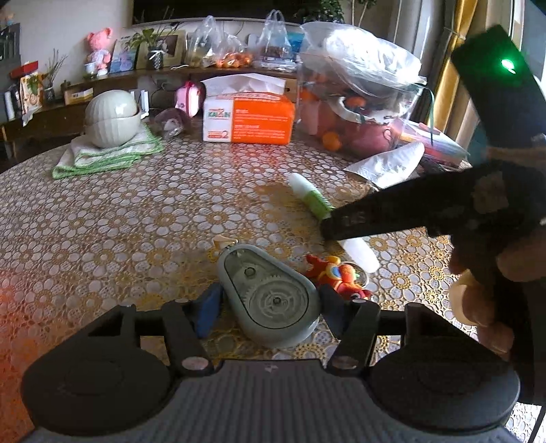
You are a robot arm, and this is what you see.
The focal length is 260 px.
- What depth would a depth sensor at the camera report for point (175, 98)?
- Approximately 131.6 cm.
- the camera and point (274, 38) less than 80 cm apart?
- No
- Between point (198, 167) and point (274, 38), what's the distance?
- Looks like 144.1 cm.
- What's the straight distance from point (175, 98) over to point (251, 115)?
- Approximately 126.9 cm.
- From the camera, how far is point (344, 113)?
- Estimated at 34.5 cm.
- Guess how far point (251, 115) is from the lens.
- Estimated at 34.0 cm.
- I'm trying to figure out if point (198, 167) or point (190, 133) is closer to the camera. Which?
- point (198, 167)
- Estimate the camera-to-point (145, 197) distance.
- Close to 24.5 cm.
